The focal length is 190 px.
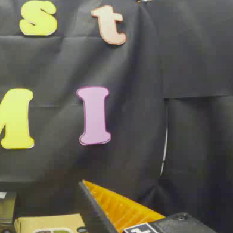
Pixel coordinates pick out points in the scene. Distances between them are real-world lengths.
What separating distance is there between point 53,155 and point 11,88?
1.295 ft

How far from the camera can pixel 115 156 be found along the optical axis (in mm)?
956

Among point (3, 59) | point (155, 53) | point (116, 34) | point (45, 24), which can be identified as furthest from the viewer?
point (155, 53)

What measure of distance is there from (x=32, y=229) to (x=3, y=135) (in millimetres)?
488

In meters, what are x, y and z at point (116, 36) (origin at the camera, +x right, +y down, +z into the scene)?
(0.038, -0.498, 0.989)

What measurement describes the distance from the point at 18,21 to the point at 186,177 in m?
1.328

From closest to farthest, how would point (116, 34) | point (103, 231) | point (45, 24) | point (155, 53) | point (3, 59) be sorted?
1. point (103, 231)
2. point (3, 59)
3. point (45, 24)
4. point (116, 34)
5. point (155, 53)

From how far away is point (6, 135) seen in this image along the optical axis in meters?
0.712

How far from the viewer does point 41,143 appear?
0.781 meters

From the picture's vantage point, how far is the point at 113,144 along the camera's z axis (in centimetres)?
94.8

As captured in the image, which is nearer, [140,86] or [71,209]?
[71,209]

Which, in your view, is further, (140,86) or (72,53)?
(140,86)

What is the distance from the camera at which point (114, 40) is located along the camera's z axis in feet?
3.209

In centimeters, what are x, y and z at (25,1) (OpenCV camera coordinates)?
(-39.7, -70.6, 75.6)

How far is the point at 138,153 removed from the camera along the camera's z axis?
3.389 feet

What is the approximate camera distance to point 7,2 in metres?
0.706

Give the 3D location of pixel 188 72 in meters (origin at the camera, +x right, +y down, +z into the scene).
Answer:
(0.440, -0.263, 1.026)

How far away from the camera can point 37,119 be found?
0.781m

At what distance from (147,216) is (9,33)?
3.114 feet

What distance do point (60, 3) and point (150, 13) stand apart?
625 mm

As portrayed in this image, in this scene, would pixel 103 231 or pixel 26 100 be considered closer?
pixel 103 231

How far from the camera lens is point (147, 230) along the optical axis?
0.263ft

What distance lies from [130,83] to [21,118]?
23.29 inches
